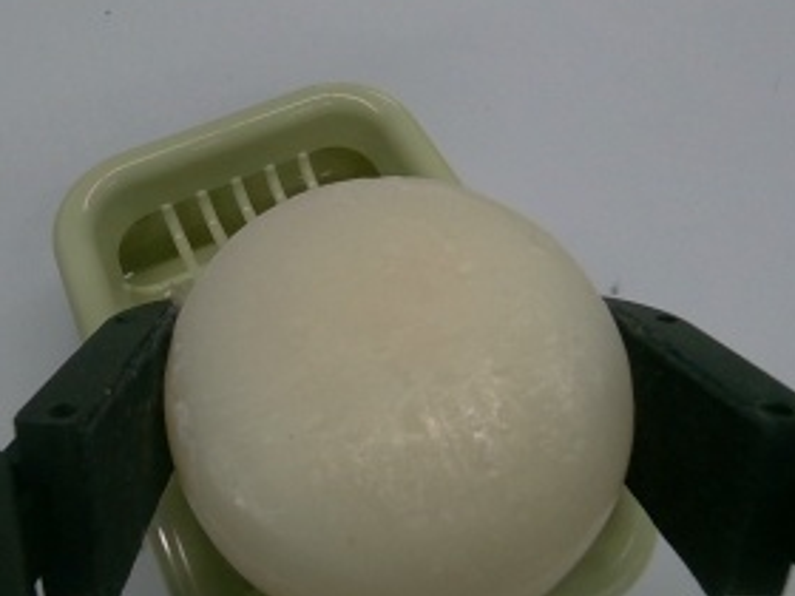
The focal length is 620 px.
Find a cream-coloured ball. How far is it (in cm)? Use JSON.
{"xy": [401, 395], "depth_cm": 7.2}
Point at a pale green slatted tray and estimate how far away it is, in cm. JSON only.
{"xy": [157, 205], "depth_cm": 14.2}
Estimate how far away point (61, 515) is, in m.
0.07
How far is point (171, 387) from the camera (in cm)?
8.0
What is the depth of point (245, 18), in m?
0.20
